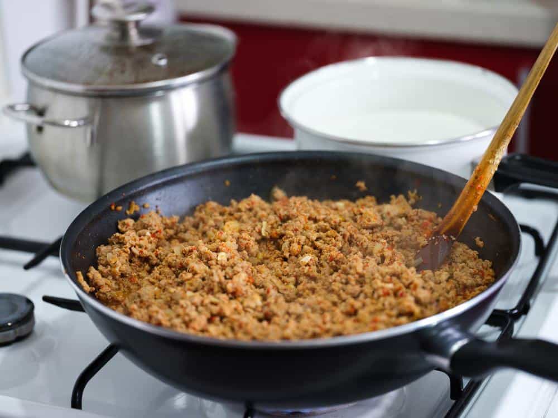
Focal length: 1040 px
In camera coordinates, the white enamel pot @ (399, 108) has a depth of 0.930 m.
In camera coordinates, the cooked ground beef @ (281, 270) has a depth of 0.688 m.
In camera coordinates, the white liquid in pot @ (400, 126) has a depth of 0.881 m.
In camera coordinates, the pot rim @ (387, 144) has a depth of 0.764 m.
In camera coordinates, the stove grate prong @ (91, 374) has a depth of 0.669 m.
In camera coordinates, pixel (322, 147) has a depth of 0.802 m.
